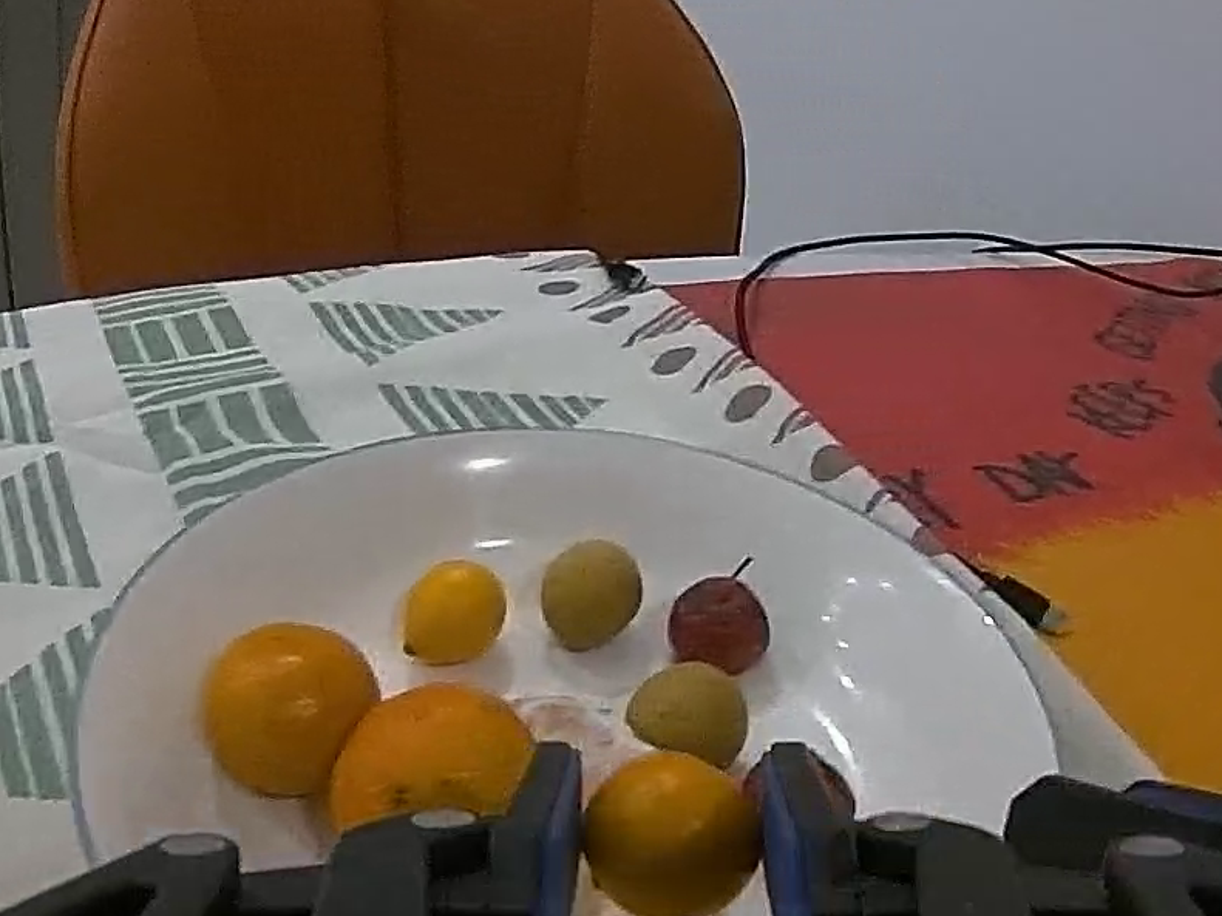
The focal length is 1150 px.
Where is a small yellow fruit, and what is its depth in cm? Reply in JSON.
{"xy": [453, 609], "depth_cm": 27.1}
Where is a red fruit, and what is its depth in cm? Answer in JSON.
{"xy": [720, 626], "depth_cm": 27.9}
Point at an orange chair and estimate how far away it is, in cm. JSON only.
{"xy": [394, 82], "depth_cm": 71.8}
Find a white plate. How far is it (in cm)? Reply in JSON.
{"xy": [887, 609], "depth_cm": 28.3}
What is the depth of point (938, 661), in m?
0.267
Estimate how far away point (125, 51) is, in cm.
55.9
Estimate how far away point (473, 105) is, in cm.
74.3
